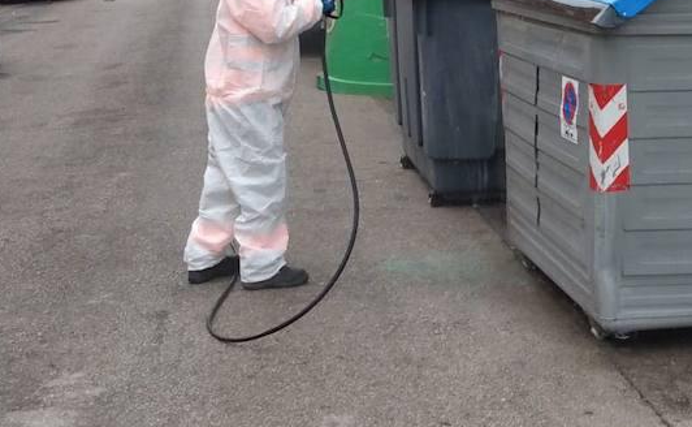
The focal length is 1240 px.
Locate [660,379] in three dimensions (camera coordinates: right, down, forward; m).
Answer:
(1.20, 0.63, 4.73)

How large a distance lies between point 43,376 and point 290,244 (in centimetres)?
202

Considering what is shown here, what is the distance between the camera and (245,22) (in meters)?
5.59

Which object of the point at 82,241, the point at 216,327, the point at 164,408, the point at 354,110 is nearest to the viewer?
the point at 164,408

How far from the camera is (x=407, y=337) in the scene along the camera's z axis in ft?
17.3

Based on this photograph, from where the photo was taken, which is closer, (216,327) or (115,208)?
(216,327)

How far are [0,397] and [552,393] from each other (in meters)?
2.05

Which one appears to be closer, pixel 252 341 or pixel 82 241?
pixel 252 341

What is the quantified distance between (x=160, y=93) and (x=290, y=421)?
26.4ft

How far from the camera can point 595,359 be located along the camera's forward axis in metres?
4.94

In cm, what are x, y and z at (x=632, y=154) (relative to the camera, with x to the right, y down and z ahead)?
(110, -23, 470)

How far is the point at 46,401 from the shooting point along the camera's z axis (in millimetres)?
4735

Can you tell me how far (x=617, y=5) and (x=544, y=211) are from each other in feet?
4.05

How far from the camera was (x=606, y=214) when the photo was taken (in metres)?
4.75

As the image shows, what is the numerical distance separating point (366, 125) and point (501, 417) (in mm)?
6129

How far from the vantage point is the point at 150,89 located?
12384 mm

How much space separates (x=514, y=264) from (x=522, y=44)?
47.4 inches

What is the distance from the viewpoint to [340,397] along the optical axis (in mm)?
4654

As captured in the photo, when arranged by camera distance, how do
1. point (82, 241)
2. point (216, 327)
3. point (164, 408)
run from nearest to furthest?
point (164, 408) → point (216, 327) → point (82, 241)

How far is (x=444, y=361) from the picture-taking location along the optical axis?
196 inches

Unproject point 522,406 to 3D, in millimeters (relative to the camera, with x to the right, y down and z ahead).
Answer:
(638, 693, 4506)

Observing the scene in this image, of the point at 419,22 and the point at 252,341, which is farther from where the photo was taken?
the point at 419,22

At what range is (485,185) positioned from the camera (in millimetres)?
7369
